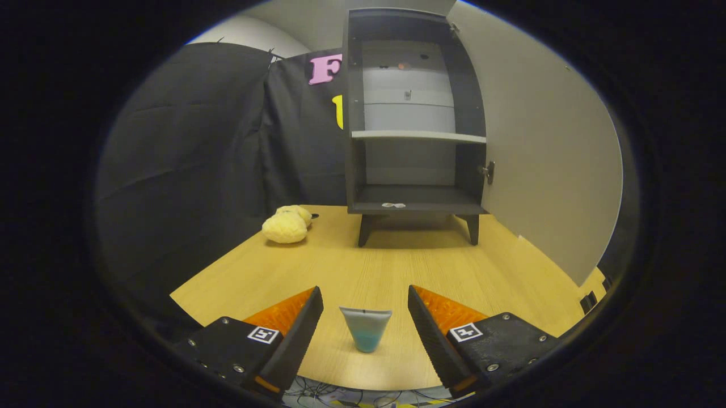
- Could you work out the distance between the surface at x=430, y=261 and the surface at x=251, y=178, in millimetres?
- About 896 millimetres.
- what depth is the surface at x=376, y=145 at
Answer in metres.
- About 0.591 metres.
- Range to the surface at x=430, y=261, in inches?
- About 14.6 inches.
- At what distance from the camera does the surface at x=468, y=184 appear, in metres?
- About 0.475 metres.
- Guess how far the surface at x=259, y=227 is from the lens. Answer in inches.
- About 32.8 inches.
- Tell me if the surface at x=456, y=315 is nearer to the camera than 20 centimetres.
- Yes.
